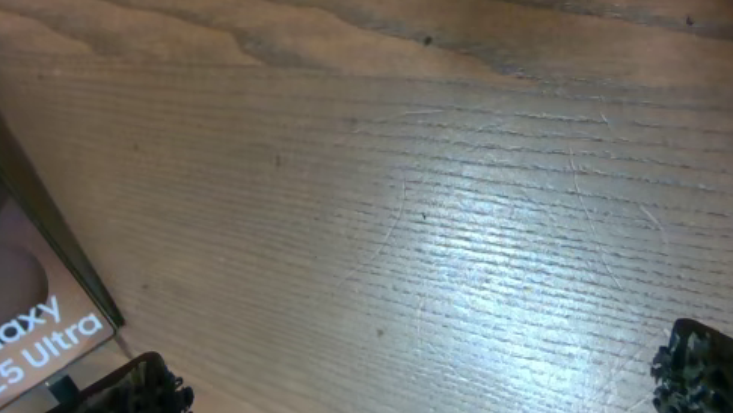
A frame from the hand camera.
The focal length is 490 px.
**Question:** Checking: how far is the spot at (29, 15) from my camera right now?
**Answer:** 228 millimeters.

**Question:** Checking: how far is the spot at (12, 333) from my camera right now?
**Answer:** 263 millimeters.

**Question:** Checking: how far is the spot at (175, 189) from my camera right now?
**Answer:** 226 millimeters.

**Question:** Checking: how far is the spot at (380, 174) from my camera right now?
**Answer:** 175 millimeters.

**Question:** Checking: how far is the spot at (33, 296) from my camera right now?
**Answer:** 265 millimeters.

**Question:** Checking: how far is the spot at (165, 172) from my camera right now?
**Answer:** 225 millimeters.

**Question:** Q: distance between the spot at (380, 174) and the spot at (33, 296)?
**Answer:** 207 millimeters.

